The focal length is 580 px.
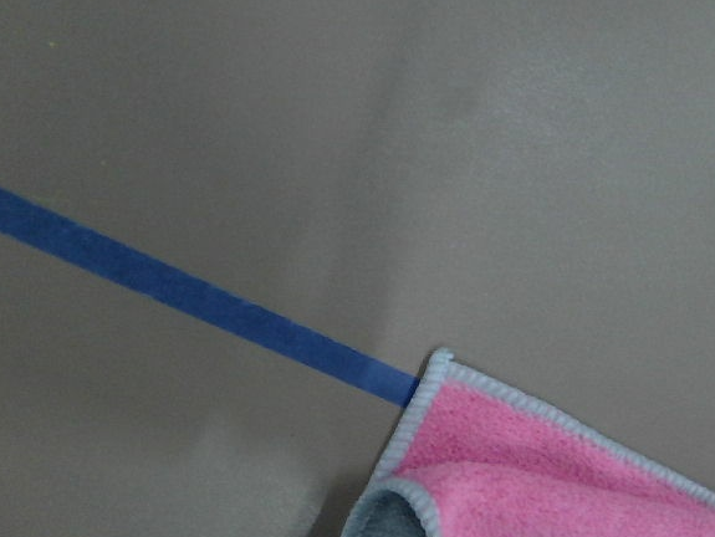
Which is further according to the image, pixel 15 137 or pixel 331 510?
pixel 331 510

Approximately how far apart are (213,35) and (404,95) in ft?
0.19

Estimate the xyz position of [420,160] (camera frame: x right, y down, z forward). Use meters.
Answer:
(0.020, -0.034, 0.184)

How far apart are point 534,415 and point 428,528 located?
0.188 feet

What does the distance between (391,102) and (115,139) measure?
0.266 feet

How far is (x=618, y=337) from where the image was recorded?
8.21 inches

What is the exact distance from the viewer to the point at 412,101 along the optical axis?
0.597ft

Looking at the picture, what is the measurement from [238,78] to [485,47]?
0.08 meters

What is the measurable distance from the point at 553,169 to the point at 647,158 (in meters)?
0.04

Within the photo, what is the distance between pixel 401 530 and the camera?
0.18 metres

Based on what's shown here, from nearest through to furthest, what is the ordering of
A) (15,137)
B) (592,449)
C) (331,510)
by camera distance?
(15,137)
(331,510)
(592,449)

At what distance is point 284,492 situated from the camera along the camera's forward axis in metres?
0.18

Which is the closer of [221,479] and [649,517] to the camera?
[221,479]

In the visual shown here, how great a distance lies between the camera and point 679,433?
21.9 centimetres

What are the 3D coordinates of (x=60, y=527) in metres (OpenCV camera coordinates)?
(-0.082, 0.071, 0.159)

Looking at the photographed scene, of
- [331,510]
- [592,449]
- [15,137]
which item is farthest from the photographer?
[592,449]

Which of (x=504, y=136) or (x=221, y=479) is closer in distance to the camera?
(x=221, y=479)

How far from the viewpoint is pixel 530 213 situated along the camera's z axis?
0.643 ft

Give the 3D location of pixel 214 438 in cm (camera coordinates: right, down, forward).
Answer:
(-4.2, 5.0, 17.0)

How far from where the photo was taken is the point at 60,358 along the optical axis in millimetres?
157

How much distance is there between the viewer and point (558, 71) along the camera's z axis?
19.6cm

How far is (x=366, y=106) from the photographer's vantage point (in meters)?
0.18

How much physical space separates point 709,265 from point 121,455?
0.22 m
